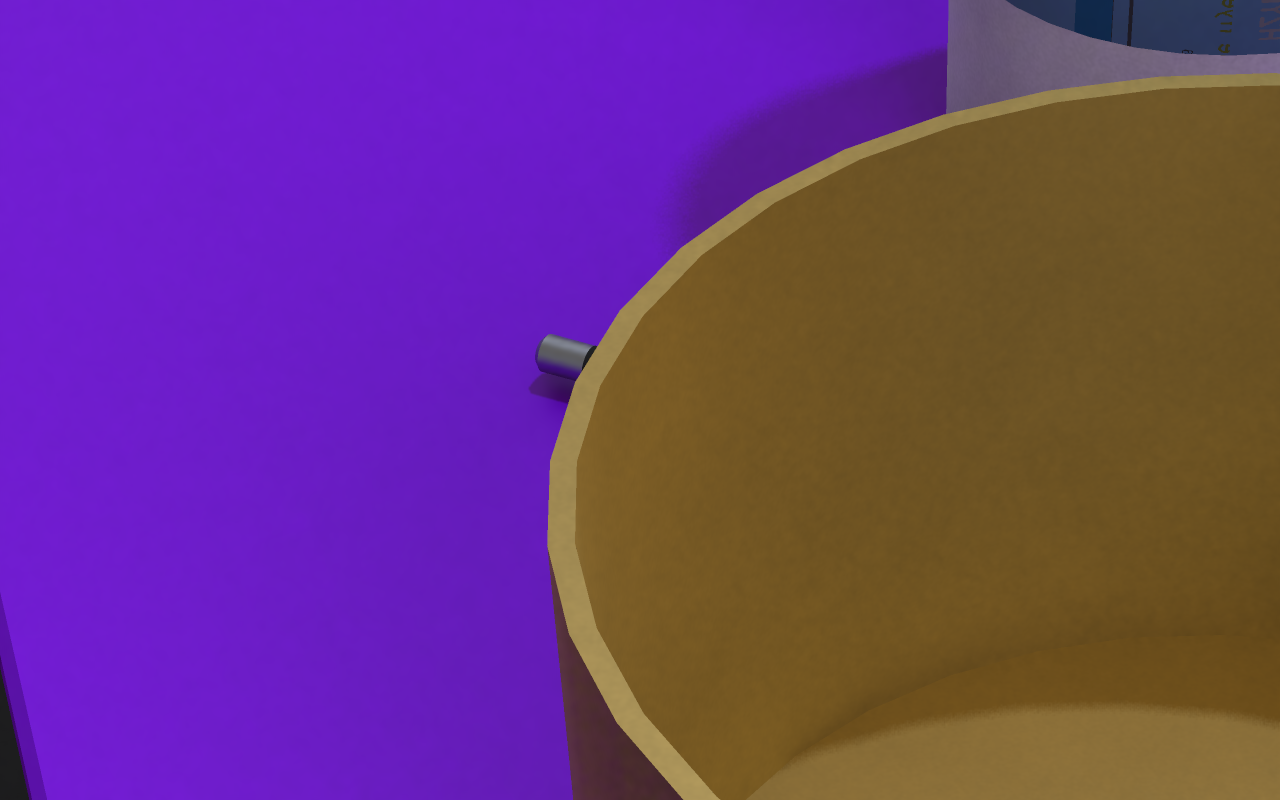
Operator: Can you tell how far pixel 404,131 is from the camera? No need to be exact.
Robot: The depth of pixel 404,131 is 607 mm.
Operator: So how far away from us is pixel 1272,727 in this picture? No need to be exact.
Robot: The distance from the camera to pixel 1272,727 is 467 mm.
Operator: I want to know how far pixel 537,121 is from the camera. No need to be exact.
Robot: By my estimate, pixel 537,121 is 608 mm from the camera.
Operator: Camera distance of pixel 584,427? No need to be exact.
Robot: The photo places pixel 584,427 at a depth of 377 mm.
Operator: What is the distance between the camera and pixel 89,447? No need to be exact.
Robot: The distance from the camera to pixel 89,447 comes out to 535 mm.
Operator: Pixel 1014,744: less than 1000 mm from camera?
Robot: yes
